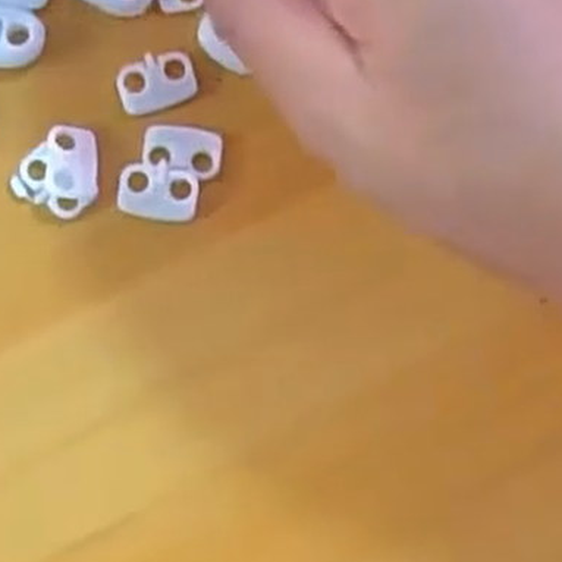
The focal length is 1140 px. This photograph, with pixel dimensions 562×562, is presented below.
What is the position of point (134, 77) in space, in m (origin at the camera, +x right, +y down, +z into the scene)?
(-0.035, -0.049, 0.268)

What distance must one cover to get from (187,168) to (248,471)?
71 mm

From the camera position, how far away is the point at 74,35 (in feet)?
0.88

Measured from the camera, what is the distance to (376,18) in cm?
19.0

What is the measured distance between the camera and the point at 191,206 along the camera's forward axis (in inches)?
10.49

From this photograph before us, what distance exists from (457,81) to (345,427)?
0.10 meters

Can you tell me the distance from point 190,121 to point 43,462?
0.282ft

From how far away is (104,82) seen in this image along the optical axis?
26.7 cm

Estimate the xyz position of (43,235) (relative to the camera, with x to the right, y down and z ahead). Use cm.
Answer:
(-5.6, -1.1, 26.4)

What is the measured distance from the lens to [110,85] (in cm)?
26.8

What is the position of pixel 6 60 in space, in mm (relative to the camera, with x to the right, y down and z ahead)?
(-65, -52, 263)

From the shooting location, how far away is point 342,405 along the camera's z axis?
265 mm

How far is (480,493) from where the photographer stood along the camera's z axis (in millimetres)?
263

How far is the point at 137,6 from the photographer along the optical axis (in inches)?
10.55

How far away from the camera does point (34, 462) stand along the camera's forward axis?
0.845ft

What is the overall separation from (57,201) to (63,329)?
0.03m

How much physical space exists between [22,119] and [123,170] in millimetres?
28

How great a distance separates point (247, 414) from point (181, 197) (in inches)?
2.05
